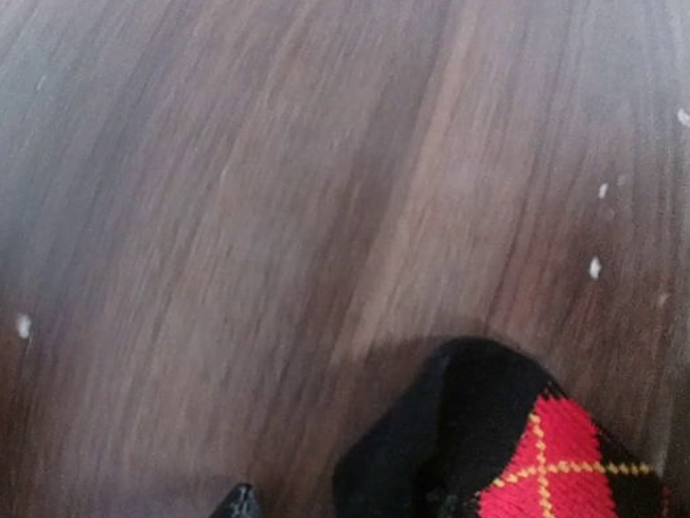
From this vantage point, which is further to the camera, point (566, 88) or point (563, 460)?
point (566, 88)

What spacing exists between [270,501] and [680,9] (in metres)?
0.212

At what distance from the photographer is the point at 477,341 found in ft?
0.327

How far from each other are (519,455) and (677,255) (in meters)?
0.074

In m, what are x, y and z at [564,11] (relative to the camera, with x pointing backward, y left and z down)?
(-0.115, -0.069, -0.079)

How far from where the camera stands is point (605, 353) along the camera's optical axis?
0.100m

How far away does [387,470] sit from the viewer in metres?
0.089

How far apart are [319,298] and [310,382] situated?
0.75 inches

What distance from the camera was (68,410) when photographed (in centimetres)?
9.4

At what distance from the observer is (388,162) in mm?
105

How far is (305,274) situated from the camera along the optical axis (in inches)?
3.97

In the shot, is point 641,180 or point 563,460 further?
point 641,180

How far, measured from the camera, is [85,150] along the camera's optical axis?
10.4cm

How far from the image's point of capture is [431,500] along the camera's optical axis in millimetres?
86

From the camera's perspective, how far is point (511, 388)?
0.305ft

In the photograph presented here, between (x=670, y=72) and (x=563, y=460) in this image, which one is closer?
(x=563, y=460)

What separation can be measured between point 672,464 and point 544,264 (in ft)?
0.242

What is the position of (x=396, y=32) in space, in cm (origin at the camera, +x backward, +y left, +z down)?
(-11.1, -1.4, -6.2)

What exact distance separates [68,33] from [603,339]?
0.179 meters

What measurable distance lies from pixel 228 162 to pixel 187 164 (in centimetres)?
1.1

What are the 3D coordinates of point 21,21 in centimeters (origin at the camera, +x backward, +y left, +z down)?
(-11.1, 11.0, -8.3)
